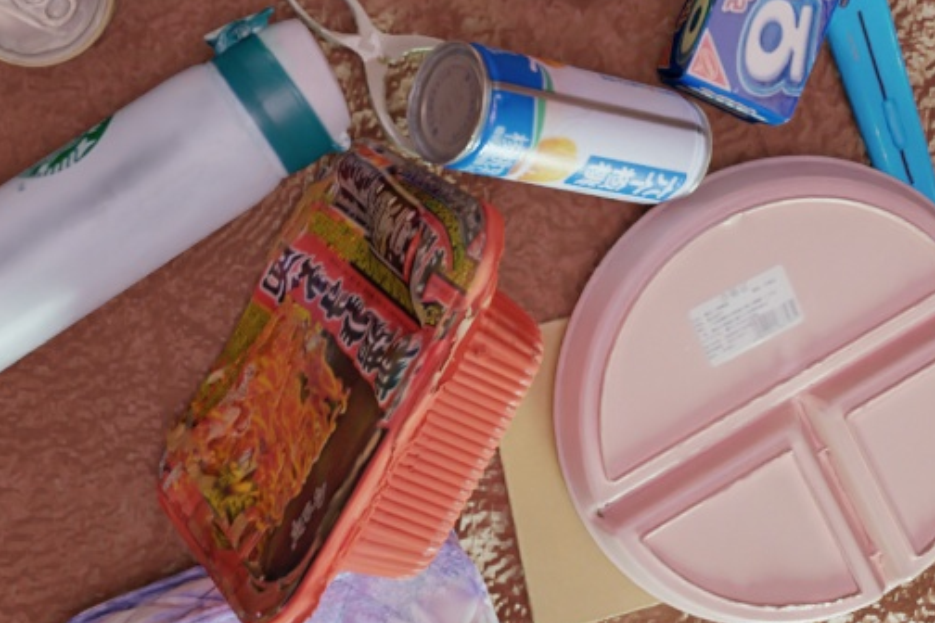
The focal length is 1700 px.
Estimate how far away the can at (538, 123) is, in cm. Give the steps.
Opposite edges: (407, 96), (710, 162)
Real size ~ 13.4 cm
Apparent size = sqrt((710 - 407)**2 + (162 - 96)**2) = 310 px
Depth = focal length * real size / apparent size = 1700 * 13.4 / 310 = 73.5 cm
